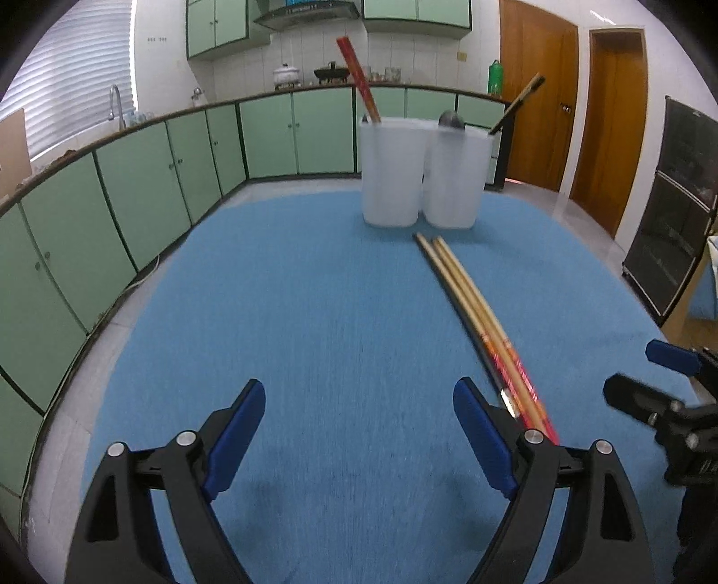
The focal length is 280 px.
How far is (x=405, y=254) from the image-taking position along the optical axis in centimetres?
26.8

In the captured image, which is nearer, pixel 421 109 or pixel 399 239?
pixel 399 239

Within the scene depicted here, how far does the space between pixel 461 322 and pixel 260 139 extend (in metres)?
2.281

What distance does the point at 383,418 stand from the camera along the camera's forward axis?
0.147 meters

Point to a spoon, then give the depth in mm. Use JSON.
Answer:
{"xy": [451, 119], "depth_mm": 220}

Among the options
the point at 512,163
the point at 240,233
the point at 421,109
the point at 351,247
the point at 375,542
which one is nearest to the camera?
the point at 375,542

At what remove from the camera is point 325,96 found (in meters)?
1.563

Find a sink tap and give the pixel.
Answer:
(117, 105)

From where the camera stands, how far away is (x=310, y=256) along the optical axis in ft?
0.876

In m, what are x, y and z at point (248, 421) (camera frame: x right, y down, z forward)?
(-0.042, 0.044, 0.093)

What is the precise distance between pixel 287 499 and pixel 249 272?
0.204m

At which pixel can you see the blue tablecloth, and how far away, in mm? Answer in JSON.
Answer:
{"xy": [292, 314], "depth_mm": 208}

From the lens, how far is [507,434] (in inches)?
2.83

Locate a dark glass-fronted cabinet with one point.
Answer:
[673, 202]

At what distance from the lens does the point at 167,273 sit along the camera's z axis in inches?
10.11

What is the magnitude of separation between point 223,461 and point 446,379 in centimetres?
13.7

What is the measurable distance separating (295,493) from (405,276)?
192 mm

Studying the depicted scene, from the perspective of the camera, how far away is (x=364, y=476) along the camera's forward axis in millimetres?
122

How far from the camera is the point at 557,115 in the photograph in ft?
5.454

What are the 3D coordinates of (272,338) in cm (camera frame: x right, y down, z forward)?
(-6.2, 2.3, 19.1)

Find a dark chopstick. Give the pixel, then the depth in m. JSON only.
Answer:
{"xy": [515, 105], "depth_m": 0.192}
